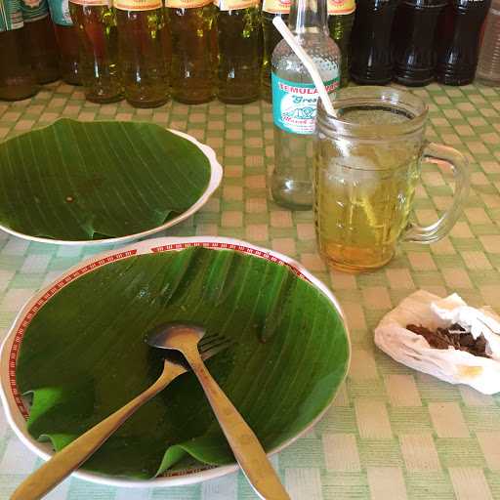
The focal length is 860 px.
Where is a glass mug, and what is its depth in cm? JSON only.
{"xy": [376, 177], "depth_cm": 61.8}
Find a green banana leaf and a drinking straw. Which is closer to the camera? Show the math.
Green banana leaf: at (122, 365), depth ~ 55.2 cm
Drinking straw: at (305, 62), depth ~ 61.2 cm
Compare the depths: 55.2 < 61.2
Closer: green banana leaf
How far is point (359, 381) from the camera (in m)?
0.564
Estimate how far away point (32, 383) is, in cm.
52.5
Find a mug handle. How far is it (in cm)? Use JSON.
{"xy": [458, 194], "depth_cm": 62.1}
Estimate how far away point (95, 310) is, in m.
0.582
